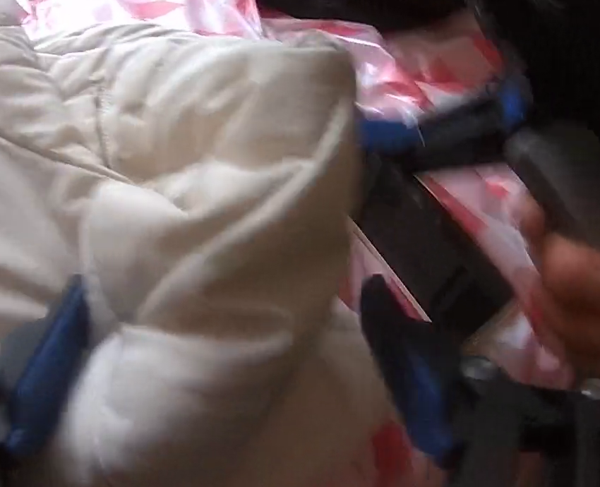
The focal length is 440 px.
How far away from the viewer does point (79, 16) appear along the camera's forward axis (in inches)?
15.95

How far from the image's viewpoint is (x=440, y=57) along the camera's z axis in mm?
420

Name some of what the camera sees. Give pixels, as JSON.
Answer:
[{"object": "cream quilted padded jacket", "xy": [28, 181]}]

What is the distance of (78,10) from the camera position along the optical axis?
0.412m

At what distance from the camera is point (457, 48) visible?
1.441 feet

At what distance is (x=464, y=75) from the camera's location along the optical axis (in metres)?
0.409
